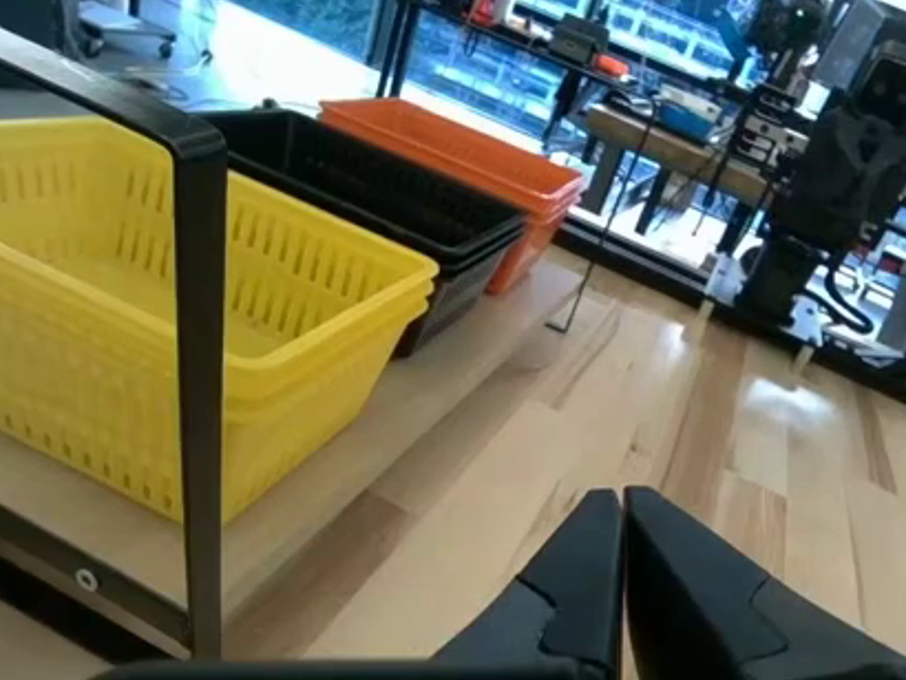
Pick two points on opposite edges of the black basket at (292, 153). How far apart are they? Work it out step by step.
True size ≈ 15.5 cm
Opposite edges: (215, 113), (500, 249)
Apparent size = sqrt((500 - 215)^2 + (249 - 113)^2) = 316 px
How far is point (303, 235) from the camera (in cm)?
27.7
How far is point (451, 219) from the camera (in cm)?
39.0
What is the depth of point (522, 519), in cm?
35.0
